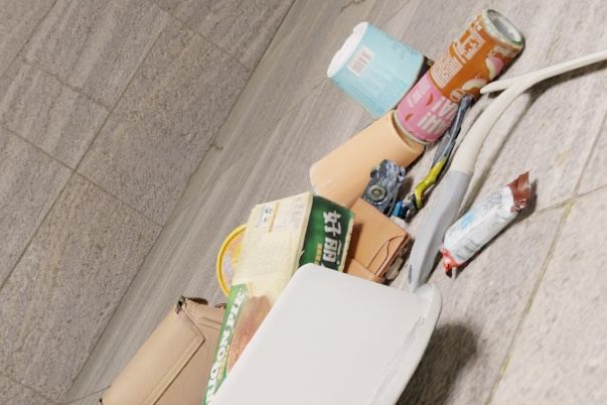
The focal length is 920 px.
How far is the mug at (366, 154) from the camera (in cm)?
106.6
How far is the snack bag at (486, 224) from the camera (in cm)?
75.1
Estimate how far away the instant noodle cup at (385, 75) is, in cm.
113.3
